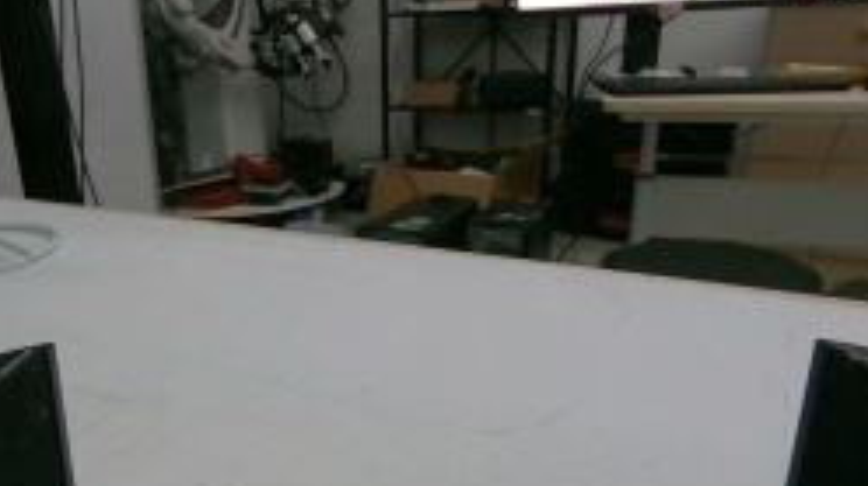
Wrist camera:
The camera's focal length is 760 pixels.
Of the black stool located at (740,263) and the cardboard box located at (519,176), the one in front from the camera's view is the black stool.
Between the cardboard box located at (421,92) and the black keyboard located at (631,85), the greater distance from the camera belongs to the cardboard box.
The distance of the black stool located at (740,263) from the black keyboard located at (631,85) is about 44 centimetres.
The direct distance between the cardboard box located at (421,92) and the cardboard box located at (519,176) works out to 65 centimetres.
